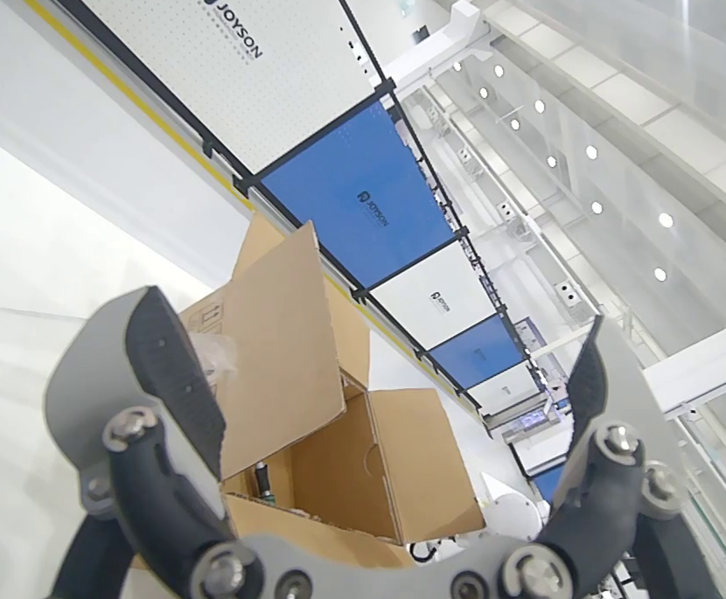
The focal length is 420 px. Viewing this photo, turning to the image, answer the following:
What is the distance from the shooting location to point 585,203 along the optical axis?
1007.1 centimetres

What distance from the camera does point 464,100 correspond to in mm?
11187

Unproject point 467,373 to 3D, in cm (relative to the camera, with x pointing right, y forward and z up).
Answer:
(140.3, 552.4, -99.4)

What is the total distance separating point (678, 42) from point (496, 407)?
24.650 feet

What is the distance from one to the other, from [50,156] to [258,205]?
4.973ft

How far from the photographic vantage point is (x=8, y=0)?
156.2 centimetres

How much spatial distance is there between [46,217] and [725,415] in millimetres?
11846

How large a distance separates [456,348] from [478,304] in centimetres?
80.2

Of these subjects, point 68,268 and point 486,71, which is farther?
point 486,71

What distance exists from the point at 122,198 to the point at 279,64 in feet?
3.914

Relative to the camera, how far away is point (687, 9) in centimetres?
658.7

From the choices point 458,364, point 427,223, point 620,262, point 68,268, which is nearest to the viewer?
point 68,268

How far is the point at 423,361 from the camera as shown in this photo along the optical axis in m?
4.965

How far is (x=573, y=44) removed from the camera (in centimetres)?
911.4

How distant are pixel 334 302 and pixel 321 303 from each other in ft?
0.932

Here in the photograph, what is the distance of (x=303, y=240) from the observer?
1.367 ft

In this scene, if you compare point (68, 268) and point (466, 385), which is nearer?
point (68, 268)

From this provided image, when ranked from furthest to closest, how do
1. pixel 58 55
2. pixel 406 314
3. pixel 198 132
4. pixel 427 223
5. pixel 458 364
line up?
pixel 458 364 > pixel 406 314 > pixel 427 223 > pixel 198 132 > pixel 58 55

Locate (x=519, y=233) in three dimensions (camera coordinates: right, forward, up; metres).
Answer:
(3.687, 9.676, 1.569)

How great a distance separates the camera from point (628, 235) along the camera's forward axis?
954.7cm

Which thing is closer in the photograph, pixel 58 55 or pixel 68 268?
pixel 68 268

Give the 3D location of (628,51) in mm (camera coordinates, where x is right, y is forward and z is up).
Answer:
(5467, 8095, 5149)

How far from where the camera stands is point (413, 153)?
113.05 inches
